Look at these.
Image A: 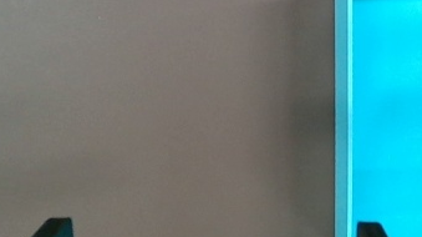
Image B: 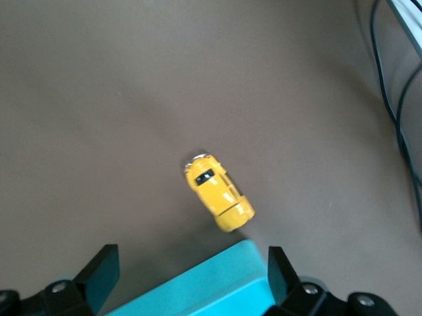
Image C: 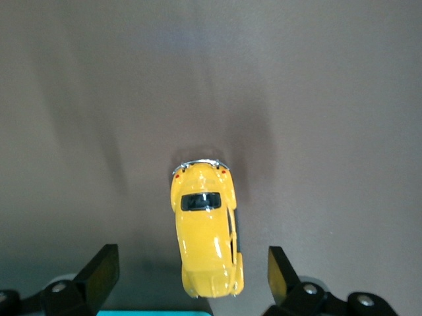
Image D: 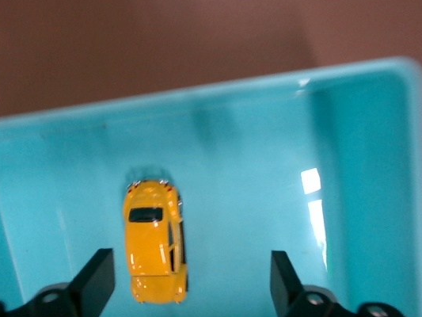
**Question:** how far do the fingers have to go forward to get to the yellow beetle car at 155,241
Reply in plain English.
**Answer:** Looks like 66 mm.

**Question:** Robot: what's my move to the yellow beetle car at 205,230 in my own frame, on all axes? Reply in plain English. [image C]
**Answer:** Go 6 mm right, 13 mm up and 4 mm forward.

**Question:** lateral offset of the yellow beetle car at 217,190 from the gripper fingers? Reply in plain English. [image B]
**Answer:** Maybe 19 mm right.

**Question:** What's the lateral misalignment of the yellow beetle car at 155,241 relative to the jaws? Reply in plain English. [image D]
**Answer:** 33 mm left, more or less.

